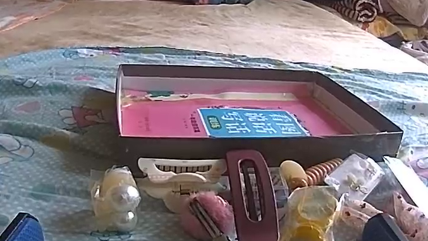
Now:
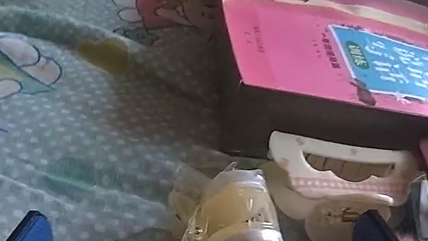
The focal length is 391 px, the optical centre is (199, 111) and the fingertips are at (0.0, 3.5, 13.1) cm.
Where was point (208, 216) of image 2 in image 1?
[102, 187]
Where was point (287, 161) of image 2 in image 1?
[146, 169]
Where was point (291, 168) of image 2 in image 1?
[148, 171]
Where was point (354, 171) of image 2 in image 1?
[186, 171]
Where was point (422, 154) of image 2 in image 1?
[227, 157]
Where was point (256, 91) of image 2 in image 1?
[126, 139]
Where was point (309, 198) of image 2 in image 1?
[160, 185]
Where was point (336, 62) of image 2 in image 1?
[197, 129]
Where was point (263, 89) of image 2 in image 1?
[133, 137]
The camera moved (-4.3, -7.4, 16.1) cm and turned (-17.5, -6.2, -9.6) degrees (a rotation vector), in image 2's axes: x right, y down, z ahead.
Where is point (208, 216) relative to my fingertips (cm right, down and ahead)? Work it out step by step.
Match in image 1: (102, 187)
Lens distortion: small
Corrected for the turn = (102, 187) rotated by (17.5, 6.2, 9.6) degrees = (145, 53)
Shift in y = 53 - 216 = -163 px
Pixels from centre = 53 - 111 = -58 px
Depth = (focal length * move down - pixels from centre * move ahead) / shift = (391 * (-7.4) - (-58) * 16.1) / (-163) = (-2893.4 - (-933.8)) / (-163) = -1959.6 / (-163) = 12.0 cm
Right of the camera = (x - centre x) * depth / focal length = (208 - 199) * 12.0 / 391 = 0.3 cm
Down from the camera = (y - centre y) * depth / focal length = (216 - 111) * 12.0 / 391 = 3.2 cm
Offset = (right, down, depth) - fingertips = (0.3, 3.2, 12.0) - (0.0, 3.5, 13.1) = (0.3, -0.3, -1.1) cm
Between the fingers? yes
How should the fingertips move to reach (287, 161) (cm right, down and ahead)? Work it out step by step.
Match in image 1: (146, 169)
Lens distortion: small
Corrected for the turn = (146, 169) rotated by (17.5, 6.2, 9.6) degrees = (190, 43)
Shift in y = 43 - 161 = -118 px
Pixels from centre = 43 - 111 = -68 px
Depth = (focal length * move down - pixels from centre * move ahead) / shift = (391 * (-7.4) - (-68) * 16.1) / (-118) = (-2893.4 - (-1094.8)) / (-118) = -1798.6 / (-118) = 15.2 cm
Right of the camera = (x - centre x) * depth / focal length = (287 - 199) * 15.2 / 391 = 3.4 cm
Down from the camera = (y - centre y) * depth / focal length = (161 - 111) * 15.2 / 391 = 1.9 cm
Offset = (right, down, depth) - fingertips = (3.4, 1.9, 15.2) - (0.0, 3.5, 13.1) = (3.4, -1.6, 2.1) cm
Between the fingers? no
